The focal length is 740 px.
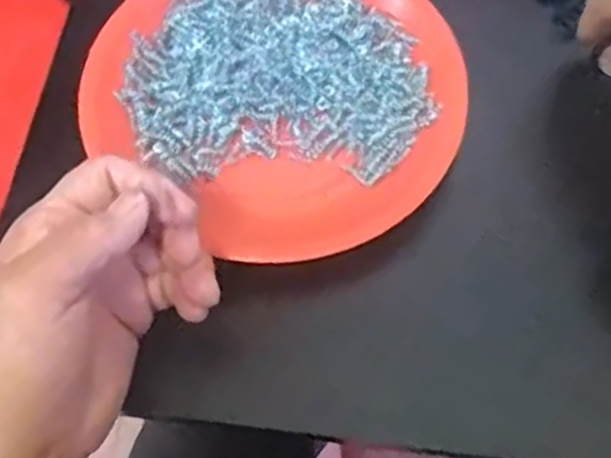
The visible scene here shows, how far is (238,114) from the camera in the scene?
0.397 m

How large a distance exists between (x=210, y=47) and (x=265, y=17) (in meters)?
0.036

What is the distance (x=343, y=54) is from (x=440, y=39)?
2.06 inches

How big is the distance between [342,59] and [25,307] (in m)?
0.226

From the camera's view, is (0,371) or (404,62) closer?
(0,371)

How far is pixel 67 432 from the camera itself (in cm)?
27.1

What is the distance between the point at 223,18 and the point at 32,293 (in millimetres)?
216

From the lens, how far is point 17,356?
0.251 metres

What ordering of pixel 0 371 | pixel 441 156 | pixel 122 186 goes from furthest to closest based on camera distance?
pixel 441 156 → pixel 122 186 → pixel 0 371

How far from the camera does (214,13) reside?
0.413 m

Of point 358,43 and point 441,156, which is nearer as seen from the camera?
point 441,156

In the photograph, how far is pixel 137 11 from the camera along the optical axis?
0.414 meters

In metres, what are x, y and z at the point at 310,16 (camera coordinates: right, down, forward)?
(0.002, -0.118, 0.416)

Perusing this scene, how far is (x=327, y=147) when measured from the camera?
0.394m

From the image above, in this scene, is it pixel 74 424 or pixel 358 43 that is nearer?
pixel 74 424

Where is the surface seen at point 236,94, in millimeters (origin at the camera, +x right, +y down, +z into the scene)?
(-37, -72, 399)

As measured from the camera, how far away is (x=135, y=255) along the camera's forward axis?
316mm

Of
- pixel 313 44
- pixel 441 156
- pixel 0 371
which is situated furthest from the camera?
pixel 313 44

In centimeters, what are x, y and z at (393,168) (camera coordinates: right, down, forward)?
(4.5, -3.1, 38.3)

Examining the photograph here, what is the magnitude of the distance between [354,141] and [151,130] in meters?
0.108

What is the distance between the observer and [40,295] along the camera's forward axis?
0.836ft

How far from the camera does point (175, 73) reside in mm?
404

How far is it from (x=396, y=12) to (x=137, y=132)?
0.155m
